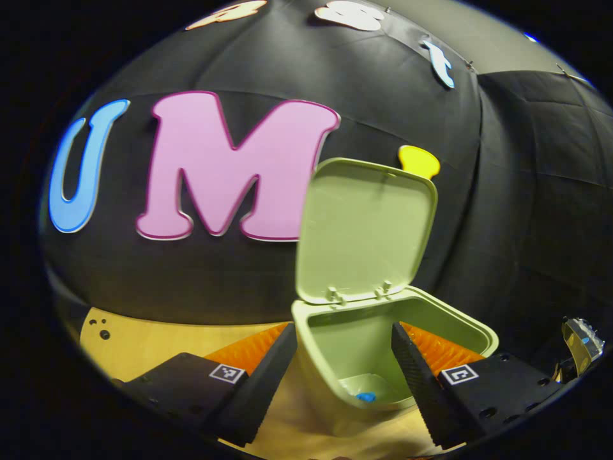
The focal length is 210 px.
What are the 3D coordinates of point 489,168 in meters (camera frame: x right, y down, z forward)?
(0.530, -0.222, 0.402)

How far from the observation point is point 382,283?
0.853 feet

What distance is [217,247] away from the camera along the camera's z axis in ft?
1.238

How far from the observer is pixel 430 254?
521 millimetres

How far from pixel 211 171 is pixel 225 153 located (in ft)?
0.138

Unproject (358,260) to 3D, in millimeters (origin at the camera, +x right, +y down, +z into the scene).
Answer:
(61, 42, 234)

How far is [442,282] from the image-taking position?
55.1 centimetres

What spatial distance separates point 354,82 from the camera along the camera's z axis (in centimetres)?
31.0

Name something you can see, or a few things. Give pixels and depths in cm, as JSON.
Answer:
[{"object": "pale green bin", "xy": [461, 323], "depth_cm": 18.9}]

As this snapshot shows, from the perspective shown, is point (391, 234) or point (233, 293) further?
point (233, 293)

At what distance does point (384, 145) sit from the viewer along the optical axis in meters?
0.391

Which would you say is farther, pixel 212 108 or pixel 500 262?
pixel 500 262

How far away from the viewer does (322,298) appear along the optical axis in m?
0.236

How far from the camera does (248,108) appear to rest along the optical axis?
29.9 centimetres

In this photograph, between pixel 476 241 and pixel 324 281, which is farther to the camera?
pixel 476 241

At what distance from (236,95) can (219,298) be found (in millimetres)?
476

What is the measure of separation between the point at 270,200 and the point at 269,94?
23.6cm

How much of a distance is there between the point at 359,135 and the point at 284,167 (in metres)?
0.173
